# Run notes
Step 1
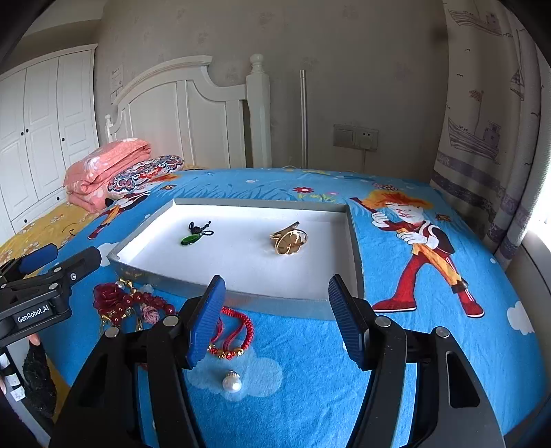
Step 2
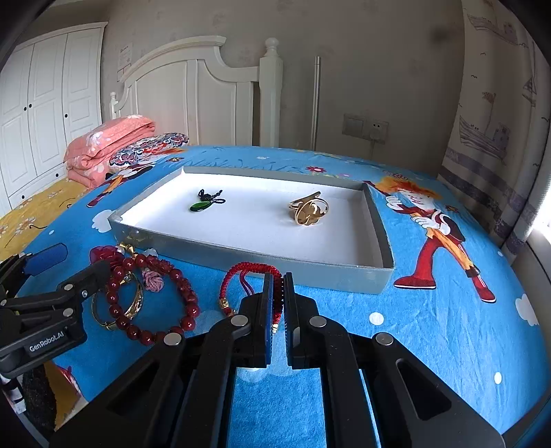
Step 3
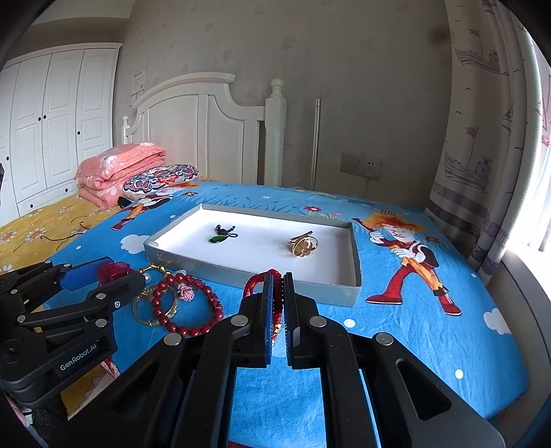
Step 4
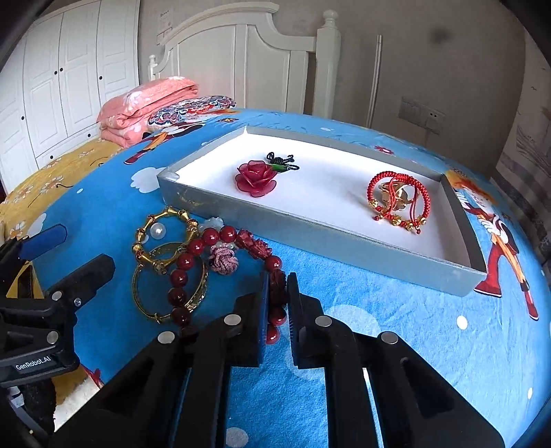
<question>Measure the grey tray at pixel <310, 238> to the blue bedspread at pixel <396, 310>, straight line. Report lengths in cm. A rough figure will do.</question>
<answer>roughly 8 centimetres</answer>
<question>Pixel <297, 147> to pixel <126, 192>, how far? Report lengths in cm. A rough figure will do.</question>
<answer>roughly 23 centimetres</answer>
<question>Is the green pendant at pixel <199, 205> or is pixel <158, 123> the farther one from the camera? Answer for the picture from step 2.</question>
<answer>pixel <158, 123></answer>
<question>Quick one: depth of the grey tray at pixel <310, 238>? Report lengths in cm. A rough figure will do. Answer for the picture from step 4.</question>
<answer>roughly 14 centimetres</answer>
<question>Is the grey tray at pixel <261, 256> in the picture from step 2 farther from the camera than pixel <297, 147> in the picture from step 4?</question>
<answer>no</answer>
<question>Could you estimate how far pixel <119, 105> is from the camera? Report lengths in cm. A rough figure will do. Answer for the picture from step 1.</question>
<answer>roughly 106 centimetres</answer>
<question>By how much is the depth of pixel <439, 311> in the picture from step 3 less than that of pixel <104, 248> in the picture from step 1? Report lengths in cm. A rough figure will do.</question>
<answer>7 centimetres</answer>
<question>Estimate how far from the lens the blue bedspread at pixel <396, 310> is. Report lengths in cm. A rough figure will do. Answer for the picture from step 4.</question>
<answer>roughly 12 centimetres</answer>
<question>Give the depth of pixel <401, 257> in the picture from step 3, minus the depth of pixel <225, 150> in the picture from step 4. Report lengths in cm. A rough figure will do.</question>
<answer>6 centimetres</answer>
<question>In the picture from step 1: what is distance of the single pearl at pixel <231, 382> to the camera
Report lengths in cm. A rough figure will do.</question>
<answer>roughly 12 centimetres</answer>
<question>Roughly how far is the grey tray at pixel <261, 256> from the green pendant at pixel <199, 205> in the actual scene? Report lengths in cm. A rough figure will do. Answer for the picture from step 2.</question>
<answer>roughly 14 centimetres</answer>
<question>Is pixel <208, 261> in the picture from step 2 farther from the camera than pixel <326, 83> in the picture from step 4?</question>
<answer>no</answer>
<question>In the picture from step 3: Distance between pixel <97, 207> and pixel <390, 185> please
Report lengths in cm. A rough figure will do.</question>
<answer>roughly 151 centimetres</answer>
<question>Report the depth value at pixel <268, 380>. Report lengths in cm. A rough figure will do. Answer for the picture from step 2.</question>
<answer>roughly 11 centimetres</answer>
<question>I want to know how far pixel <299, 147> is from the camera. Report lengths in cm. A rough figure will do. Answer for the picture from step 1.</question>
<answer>roughly 83 centimetres</answer>
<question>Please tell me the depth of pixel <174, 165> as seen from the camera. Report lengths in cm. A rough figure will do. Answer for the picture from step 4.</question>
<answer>roughly 19 centimetres</answer>
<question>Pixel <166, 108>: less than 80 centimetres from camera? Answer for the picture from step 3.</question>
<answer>no</answer>
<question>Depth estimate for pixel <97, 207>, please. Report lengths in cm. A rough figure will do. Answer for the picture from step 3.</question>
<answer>roughly 90 centimetres</answer>
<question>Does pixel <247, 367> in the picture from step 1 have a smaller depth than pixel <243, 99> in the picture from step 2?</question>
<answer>yes</answer>
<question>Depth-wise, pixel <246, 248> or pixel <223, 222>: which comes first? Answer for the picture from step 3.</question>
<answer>pixel <246, 248></answer>
